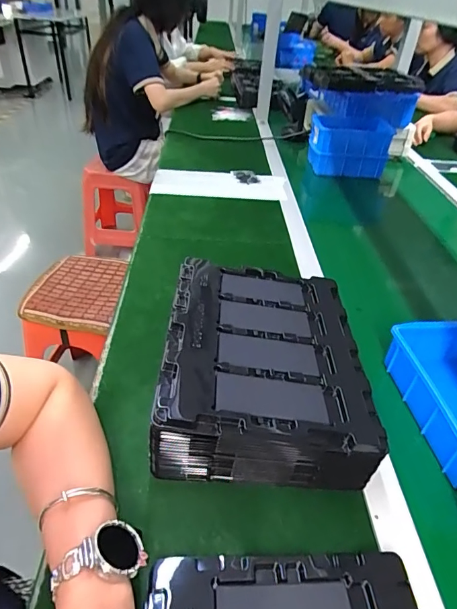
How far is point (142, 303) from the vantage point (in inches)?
24.93

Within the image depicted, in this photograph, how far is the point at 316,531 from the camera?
39.1 centimetres

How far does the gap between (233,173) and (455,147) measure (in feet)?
2.647

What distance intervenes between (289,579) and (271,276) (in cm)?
35.7

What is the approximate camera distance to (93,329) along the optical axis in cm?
99.3

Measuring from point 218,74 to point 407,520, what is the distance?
173.6 cm

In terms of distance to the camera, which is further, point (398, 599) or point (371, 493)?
point (371, 493)

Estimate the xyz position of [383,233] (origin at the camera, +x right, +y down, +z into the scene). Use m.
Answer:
(0.464, -0.212, 1.240)

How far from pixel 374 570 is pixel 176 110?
1583mm

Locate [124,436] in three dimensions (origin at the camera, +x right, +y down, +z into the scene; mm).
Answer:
(-114, 146, 457)

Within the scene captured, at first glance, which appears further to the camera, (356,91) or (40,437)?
(356,91)

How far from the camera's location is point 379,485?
423 millimetres

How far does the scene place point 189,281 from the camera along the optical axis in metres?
0.534

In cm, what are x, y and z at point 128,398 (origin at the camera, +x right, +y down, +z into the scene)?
(-11.9, 11.2, 49.3)

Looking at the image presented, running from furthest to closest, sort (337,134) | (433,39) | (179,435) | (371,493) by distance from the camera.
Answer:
(433,39)
(337,134)
(371,493)
(179,435)

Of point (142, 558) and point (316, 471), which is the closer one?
point (142, 558)

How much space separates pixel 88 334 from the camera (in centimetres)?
99.8

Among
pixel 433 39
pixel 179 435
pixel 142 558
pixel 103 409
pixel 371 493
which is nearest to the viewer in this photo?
pixel 142 558

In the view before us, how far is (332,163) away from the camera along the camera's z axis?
1.115 metres

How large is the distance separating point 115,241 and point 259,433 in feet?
5.628

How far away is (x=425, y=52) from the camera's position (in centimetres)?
177.0

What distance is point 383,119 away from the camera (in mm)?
1168

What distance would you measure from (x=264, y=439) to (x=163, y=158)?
0.969 m
